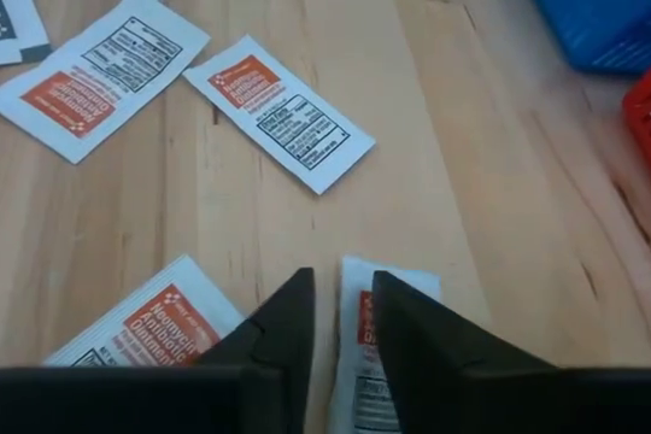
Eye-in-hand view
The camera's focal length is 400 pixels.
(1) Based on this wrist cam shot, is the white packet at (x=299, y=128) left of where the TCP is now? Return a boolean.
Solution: True
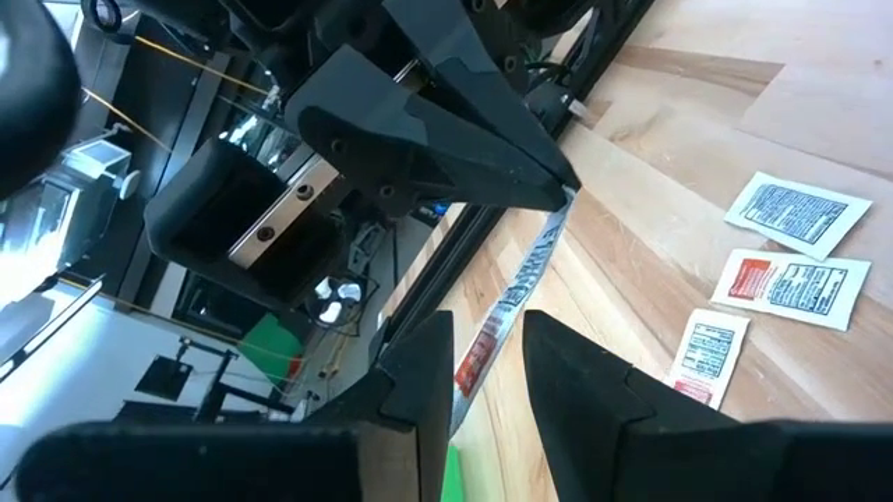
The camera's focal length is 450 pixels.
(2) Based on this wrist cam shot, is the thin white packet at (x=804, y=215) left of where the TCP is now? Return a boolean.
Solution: False
